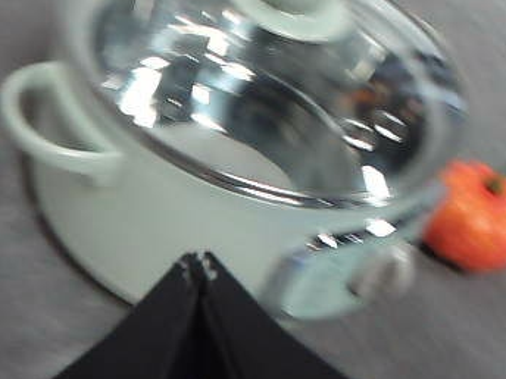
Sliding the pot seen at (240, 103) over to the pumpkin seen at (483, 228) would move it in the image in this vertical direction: down.
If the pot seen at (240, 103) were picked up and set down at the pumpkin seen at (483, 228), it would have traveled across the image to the right.
